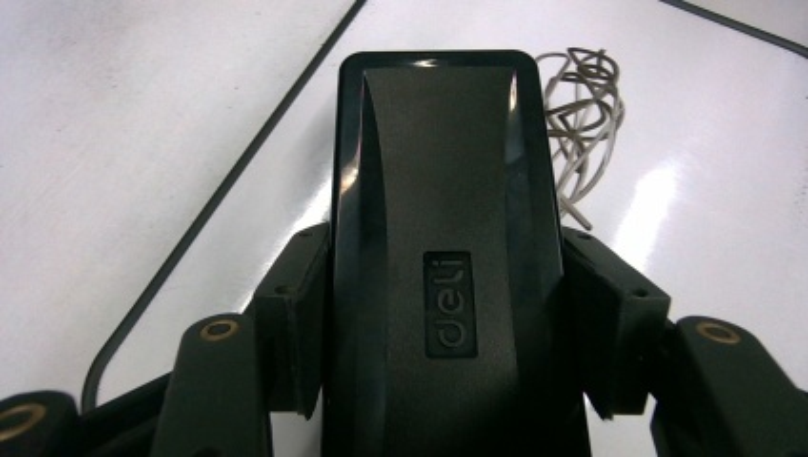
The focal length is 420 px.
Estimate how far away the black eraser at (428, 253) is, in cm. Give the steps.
Physical size: about 4.4 cm
Endpoints: (334, 253), (559, 253)
Size in pixels = 559 - 334 = 225 px
Depth = focal length * physical size / size in pixels = 420 * 4.4 / 225 = 8.2 cm
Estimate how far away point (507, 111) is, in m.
0.088
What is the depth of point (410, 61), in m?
0.091
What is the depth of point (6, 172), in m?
0.128
